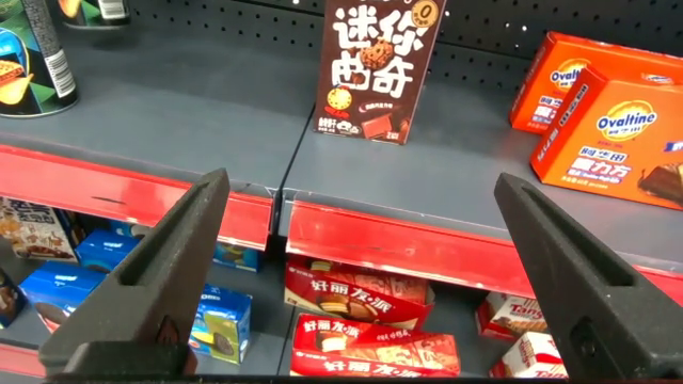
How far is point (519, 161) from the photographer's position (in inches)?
12.87

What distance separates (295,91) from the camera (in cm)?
37.4

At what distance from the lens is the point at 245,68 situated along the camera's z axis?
1.314 ft

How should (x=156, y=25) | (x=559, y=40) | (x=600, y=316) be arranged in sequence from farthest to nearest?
(x=156, y=25) > (x=559, y=40) > (x=600, y=316)

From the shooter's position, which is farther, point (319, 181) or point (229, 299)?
point (229, 299)

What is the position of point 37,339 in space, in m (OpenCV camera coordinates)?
(-0.464, 0.226, 0.534)

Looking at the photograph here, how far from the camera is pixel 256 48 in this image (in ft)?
1.490

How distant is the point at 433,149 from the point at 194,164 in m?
0.204

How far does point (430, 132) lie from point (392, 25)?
4.75 inches

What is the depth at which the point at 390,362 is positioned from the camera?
0.459 m

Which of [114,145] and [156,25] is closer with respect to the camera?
[114,145]

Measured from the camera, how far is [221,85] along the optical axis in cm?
36.2

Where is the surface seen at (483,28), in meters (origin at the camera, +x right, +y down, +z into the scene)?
(0.171, -0.196, 0.413)

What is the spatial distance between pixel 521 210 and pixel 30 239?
0.779 m

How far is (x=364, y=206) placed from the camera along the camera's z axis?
25.1 cm

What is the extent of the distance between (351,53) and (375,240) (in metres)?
0.146

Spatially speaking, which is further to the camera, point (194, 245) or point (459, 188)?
point (459, 188)

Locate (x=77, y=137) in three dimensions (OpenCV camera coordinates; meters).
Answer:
(-0.199, -0.042, 0.262)

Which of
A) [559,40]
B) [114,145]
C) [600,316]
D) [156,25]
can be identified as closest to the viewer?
[600,316]

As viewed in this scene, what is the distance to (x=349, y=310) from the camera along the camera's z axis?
1.897 feet

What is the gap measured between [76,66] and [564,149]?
466mm

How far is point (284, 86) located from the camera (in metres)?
0.380

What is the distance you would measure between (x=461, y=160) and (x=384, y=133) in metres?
0.073
